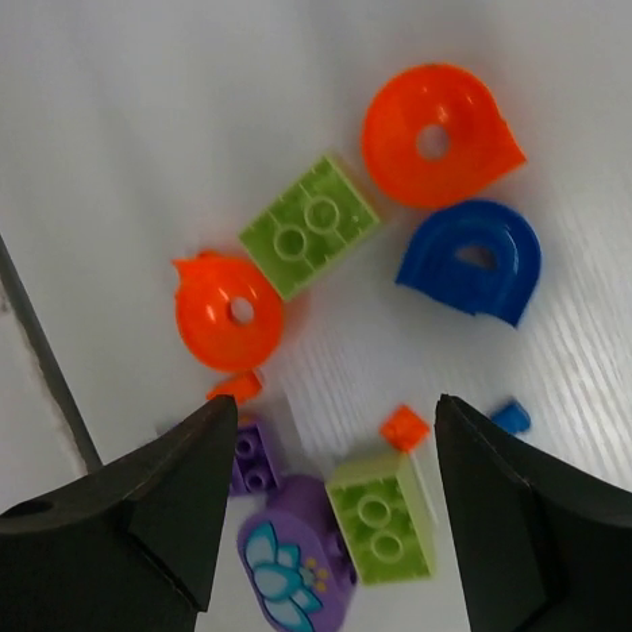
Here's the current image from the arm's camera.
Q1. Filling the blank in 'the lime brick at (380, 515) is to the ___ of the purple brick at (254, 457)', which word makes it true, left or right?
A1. right

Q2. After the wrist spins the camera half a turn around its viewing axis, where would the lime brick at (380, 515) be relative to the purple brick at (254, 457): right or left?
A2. left

